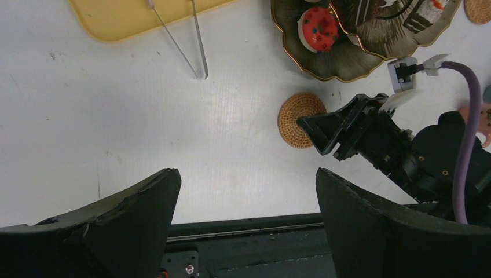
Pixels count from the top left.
* **fingertip approach distance the tray @ (x=114, y=20):** 26 centimeters
* **the tray @ (x=114, y=20) left or right of hand:** left
* **the coaster @ (x=304, y=104) offset left or right of the jaws:** right: 10 centimeters
* **the coaster @ (x=304, y=104) forward offset from fingertips along the tool axis:** 25 centimeters
